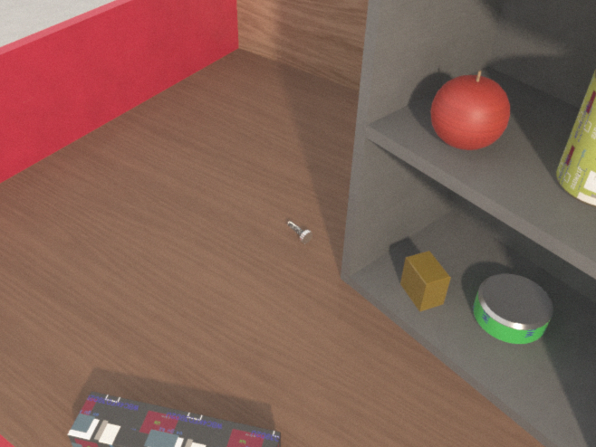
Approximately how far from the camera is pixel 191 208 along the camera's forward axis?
2.888 ft

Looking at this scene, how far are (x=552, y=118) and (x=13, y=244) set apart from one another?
689 millimetres

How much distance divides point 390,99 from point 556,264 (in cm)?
32.8

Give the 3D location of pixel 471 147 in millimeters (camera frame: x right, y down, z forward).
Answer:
(162, -71, 563)

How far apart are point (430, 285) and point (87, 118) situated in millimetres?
635

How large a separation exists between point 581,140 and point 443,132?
0.119 m

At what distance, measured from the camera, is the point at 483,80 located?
1.812 feet

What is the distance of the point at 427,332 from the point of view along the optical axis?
2.311ft

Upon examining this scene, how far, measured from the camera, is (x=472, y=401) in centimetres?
65.5

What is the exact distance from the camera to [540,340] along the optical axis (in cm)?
69.9

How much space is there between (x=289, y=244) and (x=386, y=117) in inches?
10.47

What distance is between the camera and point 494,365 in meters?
0.673

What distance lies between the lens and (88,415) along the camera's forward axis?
23.24 inches

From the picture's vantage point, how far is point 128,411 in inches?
23.41

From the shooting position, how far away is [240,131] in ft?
3.383

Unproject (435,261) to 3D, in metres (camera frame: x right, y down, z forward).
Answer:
(0.163, 0.046, 0.720)

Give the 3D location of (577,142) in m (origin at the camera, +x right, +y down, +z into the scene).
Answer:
(0.237, -0.069, 0.511)
